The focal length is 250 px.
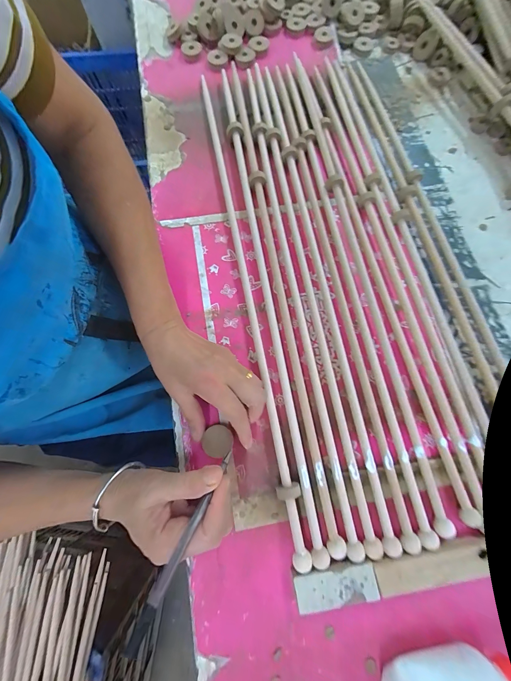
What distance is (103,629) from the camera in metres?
0.49

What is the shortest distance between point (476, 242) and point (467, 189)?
0.09 m

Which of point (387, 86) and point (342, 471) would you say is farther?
point (387, 86)

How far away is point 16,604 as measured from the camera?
41.5cm

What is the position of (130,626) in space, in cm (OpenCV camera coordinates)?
(-27.4, 62.7, 55.7)

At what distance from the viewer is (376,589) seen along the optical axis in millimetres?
253

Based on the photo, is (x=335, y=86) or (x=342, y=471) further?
(x=335, y=86)

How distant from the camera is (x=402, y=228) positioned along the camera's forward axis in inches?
13.87

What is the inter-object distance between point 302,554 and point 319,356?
209 mm

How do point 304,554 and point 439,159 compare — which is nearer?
point 304,554

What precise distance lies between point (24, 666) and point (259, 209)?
0.81 metres

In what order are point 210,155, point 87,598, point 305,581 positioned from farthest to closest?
point 87,598 > point 210,155 > point 305,581

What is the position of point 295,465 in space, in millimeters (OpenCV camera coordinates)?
(45, 142, 290)

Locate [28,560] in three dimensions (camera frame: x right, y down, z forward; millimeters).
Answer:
(-390, 378, 437)

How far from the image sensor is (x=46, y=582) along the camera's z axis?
16.94 inches

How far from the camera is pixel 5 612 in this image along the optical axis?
414 mm

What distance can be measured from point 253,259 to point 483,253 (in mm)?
326

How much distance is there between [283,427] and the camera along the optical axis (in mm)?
303

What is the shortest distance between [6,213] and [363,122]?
49.6 centimetres

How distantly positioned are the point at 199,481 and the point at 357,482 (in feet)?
0.56

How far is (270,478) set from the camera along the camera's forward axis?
0.947ft

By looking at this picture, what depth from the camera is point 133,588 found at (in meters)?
0.59

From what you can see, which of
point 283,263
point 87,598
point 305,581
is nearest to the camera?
point 305,581
